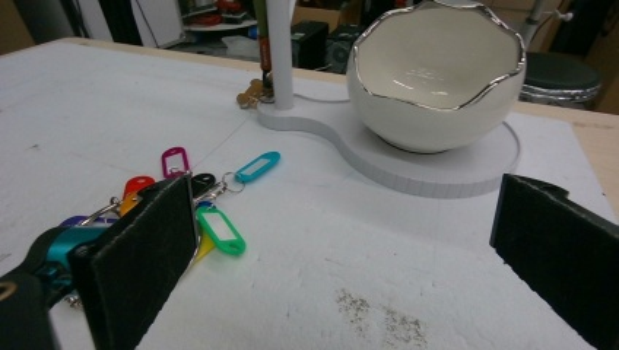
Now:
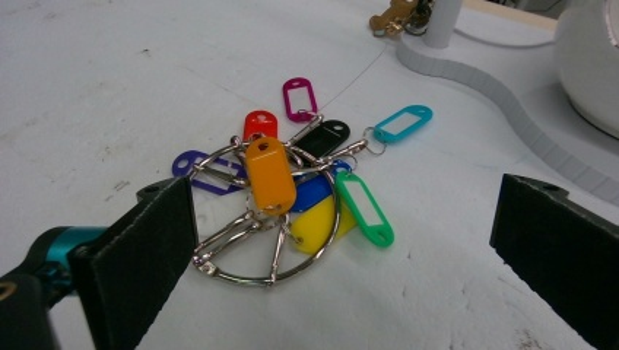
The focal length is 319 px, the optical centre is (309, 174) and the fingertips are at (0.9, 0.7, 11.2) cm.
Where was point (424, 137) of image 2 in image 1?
[275, 174]
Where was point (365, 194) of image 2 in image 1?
[223, 220]
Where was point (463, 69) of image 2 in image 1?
[303, 121]
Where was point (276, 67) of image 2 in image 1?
[157, 142]
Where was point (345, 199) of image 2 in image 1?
[203, 226]
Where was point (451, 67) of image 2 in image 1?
[295, 121]
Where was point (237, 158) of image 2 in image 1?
[114, 213]
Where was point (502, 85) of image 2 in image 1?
[330, 127]
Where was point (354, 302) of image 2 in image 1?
[212, 301]
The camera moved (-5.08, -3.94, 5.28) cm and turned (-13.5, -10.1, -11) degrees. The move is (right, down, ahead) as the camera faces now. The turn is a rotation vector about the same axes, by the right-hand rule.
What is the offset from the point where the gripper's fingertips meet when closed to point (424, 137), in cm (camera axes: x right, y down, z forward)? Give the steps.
Same point in image 1: (275, 174)
Lens distortion: small
With the camera's turn undone = (275, 174) rotated by (13.5, 10.1, 11) degrees = (339, 97)
Disparity in x = 339 - 424 = -85 px
Pixels from centre = 339 - 309 = 30 px
Depth = (focal length * move right - pixels from centre * move ahead) / disparity = (319 * (-5.08) - 30 * 5.28) / (-85) = (-1620.52 - 158.4) / (-85) = -1778.92 / (-85) = 20.9 cm
Right of the camera = (x - centre x) * depth / focal length = (424 - 309) * 20.9 / 319 = 7.5 cm
Down from the camera = (y - centre y) * depth / focal length = (137 - 174) * 20.9 / 319 = -2.4 cm
From the fingertips = (right, down, depth) - fingertips = (7.5, -2.4, 20.9) - (0.9, 0.7, 11.2) = (6.6, -3.1, 9.7) cm
Would closing now pinch that exact spot? no
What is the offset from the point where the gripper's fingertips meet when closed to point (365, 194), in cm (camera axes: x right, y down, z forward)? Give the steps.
Same point in image 1: (223, 220)
Lens distortion: small
With the camera's turn undone = (223, 220) rotated by (13.5, 10.1, 11) degrees = (281, 133)
Disparity in x = 281 - 365 = -84 px
Pixels from centre = 281 - 309 = -28 px
Depth = (focal length * move right - pixels from centre * move ahead) / disparity = (319 * (-5.08) - (-28) * 5.28) / (-84) = (-1620.52 - (-147.84)) / (-84) = -1472.68 / (-84) = 17.5 cm
Right of the camera = (x - centre x) * depth / focal length = (365 - 309) * 17.5 / 319 = 3.1 cm
Down from the camera = (y - centre y) * depth / focal length = (194 - 174) * 17.5 / 319 = 1.1 cm
From the fingertips = (right, down, depth) - fingertips = (3.1, 1.1, 17.5) - (0.9, 0.7, 11.2) = (2.2, 0.4, 6.3) cm
Would closing now pinch that exact spot? no
